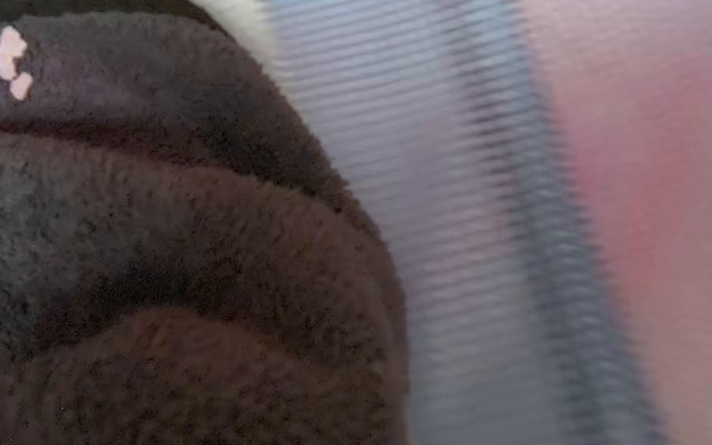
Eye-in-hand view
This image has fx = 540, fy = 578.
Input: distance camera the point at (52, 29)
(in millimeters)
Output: 105mm.
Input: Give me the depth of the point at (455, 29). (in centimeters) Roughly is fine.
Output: 13cm.
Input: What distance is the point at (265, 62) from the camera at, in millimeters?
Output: 125mm.
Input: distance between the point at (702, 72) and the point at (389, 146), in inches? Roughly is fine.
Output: 3in.
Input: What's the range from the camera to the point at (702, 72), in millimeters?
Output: 128mm.
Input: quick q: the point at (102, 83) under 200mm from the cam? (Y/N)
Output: Y.
